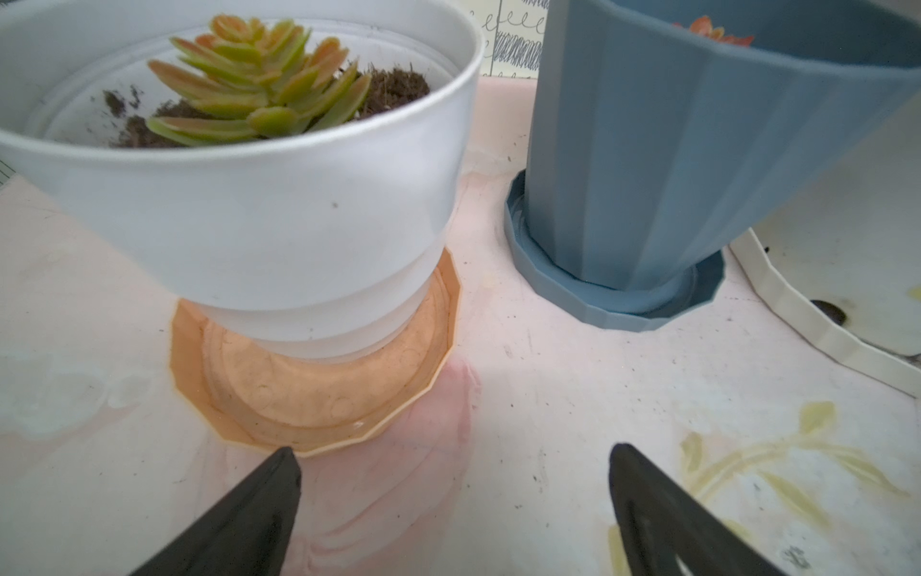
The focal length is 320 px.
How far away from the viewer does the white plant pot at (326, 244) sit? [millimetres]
78 millimeters
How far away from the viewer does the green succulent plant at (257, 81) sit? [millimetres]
96 millimeters
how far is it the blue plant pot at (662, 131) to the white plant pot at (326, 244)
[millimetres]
114 millimeters
